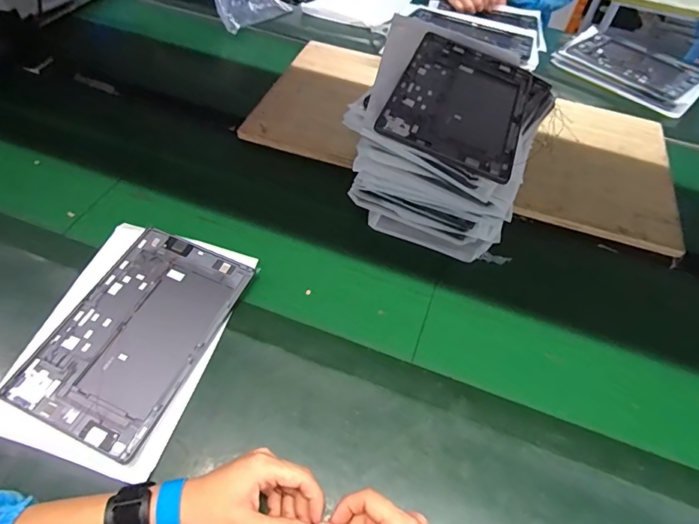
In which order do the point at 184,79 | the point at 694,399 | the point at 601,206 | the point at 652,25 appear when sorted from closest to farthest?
1. the point at 694,399
2. the point at 601,206
3. the point at 184,79
4. the point at 652,25

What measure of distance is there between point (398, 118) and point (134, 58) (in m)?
0.705

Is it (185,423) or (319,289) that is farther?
(319,289)

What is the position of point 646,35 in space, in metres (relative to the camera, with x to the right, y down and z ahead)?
(1.480, -1.126, 2.197)

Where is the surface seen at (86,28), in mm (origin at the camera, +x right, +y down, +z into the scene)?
(-484, -430, 817)

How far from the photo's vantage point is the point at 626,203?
689 mm

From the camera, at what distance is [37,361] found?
483mm

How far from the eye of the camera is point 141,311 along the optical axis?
0.531 meters

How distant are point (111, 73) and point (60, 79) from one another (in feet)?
0.351

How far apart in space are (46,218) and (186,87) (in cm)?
58.3

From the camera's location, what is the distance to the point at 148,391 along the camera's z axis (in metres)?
0.473

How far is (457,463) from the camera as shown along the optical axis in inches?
17.89

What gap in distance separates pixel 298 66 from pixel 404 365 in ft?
2.066

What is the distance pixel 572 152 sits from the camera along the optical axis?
732mm

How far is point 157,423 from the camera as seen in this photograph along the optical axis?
0.459 meters

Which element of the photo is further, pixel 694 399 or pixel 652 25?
pixel 652 25

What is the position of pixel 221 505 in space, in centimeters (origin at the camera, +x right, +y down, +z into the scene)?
(-10.8, 20.5, 37.3)

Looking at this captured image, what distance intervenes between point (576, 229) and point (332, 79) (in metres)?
0.508

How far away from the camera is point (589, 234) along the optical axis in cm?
67.2

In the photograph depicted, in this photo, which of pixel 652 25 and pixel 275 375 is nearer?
pixel 275 375

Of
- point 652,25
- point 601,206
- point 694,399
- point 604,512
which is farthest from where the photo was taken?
point 652,25

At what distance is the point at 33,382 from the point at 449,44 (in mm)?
678

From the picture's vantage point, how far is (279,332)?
0.525m
